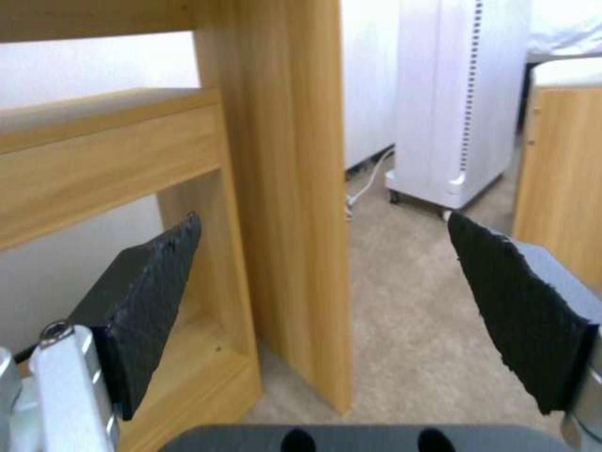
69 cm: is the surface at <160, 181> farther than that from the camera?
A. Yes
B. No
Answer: B. No
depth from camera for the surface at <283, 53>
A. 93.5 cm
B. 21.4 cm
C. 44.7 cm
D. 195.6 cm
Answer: C. 44.7 cm
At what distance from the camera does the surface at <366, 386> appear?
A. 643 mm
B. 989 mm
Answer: A. 643 mm
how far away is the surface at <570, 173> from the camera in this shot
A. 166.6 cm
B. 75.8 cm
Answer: B. 75.8 cm
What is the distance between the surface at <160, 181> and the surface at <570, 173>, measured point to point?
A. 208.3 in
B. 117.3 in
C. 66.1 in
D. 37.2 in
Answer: D. 37.2 in
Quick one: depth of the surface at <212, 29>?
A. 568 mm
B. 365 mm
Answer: A. 568 mm
